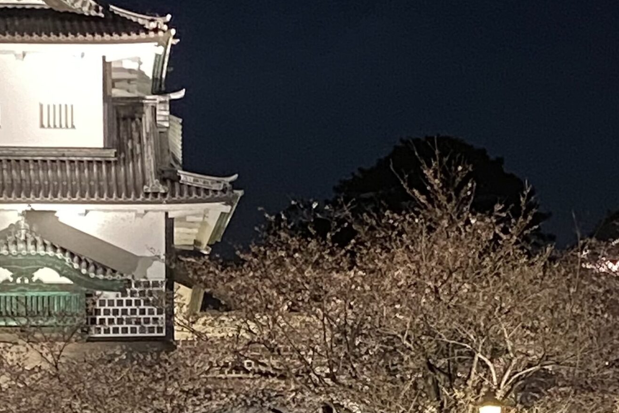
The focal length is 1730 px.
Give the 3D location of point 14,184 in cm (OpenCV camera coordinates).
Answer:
(-570, -42, 3355)

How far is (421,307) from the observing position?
27.5m

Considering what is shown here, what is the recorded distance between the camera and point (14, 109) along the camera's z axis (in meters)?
34.8

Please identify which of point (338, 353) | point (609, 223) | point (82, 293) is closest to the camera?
point (338, 353)

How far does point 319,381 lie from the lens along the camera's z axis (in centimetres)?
2770

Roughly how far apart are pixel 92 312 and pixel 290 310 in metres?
5.25

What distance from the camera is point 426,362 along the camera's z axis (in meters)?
27.0

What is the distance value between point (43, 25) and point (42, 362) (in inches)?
298

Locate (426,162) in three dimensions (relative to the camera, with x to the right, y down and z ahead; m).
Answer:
(3.58, -1.35, 52.96)

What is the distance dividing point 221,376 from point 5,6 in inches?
397

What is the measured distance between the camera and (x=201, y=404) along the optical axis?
29936 millimetres

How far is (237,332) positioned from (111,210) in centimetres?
524

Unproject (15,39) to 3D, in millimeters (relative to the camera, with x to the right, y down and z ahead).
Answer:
(-5799, -3284, 34335)

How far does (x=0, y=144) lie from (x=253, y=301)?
769 centimetres

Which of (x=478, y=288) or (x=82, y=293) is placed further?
(x=82, y=293)

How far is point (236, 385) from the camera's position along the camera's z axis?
2962 cm

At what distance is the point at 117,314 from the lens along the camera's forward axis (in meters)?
33.0

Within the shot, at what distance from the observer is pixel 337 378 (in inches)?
1079

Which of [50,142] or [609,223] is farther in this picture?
[609,223]

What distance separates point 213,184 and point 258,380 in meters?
5.99

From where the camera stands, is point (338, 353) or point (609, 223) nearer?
point (338, 353)

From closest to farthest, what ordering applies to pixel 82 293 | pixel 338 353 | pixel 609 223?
pixel 338 353 → pixel 82 293 → pixel 609 223

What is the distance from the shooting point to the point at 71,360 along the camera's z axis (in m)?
30.9
